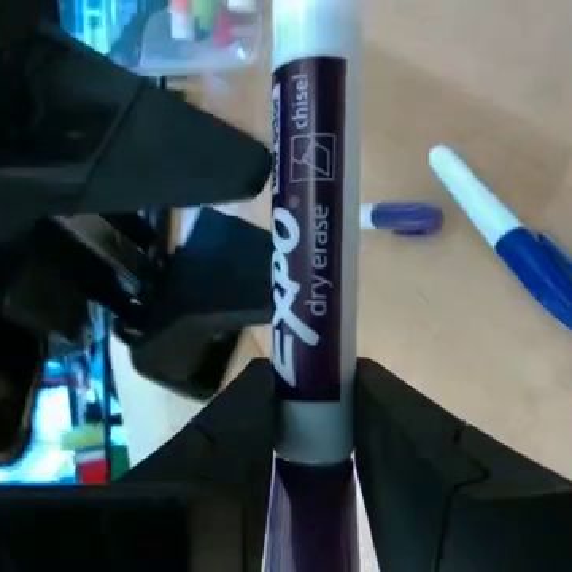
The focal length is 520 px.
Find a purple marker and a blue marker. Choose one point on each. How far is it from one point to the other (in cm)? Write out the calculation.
Purple marker: at (315, 56), depth ≈ 8.9 cm
Blue marker: at (558, 285), depth ≈ 15.8 cm
Difference across the image ≈ 9.0 cm
Depth difference = 15.8 - 8.9 = 6.9 cm
Total distance = √(difference across the image² + depth difference²) = √(9.0² + 6.9²) = 11.3 cm
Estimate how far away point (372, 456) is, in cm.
8.3
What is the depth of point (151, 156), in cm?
10.8
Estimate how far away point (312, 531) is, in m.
0.09
